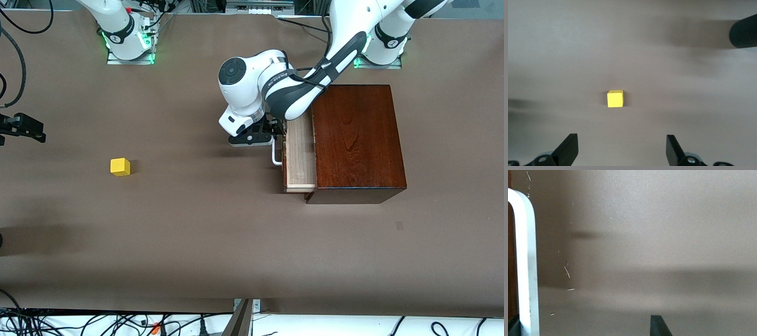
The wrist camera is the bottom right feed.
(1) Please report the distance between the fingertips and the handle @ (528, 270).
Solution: It measures 67 millimeters.
